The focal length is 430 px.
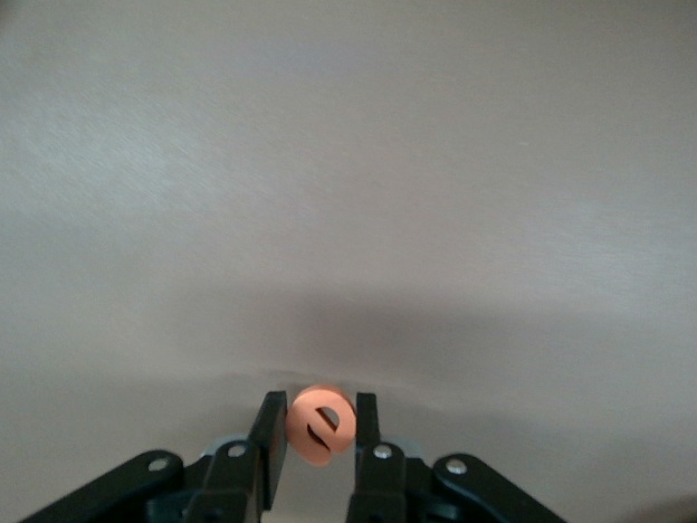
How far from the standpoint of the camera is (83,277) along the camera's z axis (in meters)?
0.173

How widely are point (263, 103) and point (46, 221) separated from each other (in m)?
0.099

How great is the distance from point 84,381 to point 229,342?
0.196 ft

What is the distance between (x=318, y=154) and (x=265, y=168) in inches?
0.90

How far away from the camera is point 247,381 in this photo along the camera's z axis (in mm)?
179

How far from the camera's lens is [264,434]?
129 mm

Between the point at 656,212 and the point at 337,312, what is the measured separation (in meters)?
0.152

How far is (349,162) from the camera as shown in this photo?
0.181m

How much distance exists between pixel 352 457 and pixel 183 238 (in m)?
0.116

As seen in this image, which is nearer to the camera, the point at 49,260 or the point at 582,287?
the point at 49,260

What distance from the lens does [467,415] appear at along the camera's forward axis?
18.8 centimetres

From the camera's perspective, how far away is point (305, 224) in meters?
0.180

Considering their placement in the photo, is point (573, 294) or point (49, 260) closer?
point (49, 260)

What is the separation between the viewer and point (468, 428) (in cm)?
18.9

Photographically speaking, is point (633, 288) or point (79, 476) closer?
point (79, 476)

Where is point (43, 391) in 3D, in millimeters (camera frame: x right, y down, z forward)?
(-122, 52, 172)

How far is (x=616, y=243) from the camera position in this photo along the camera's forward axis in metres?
0.193

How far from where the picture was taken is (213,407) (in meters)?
0.178

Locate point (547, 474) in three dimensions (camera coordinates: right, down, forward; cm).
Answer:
(9.0, 9.6, 19.2)

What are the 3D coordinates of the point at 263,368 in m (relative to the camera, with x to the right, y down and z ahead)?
(-0.036, 0.044, 0.180)

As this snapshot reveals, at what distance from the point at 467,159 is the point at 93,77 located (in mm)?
157
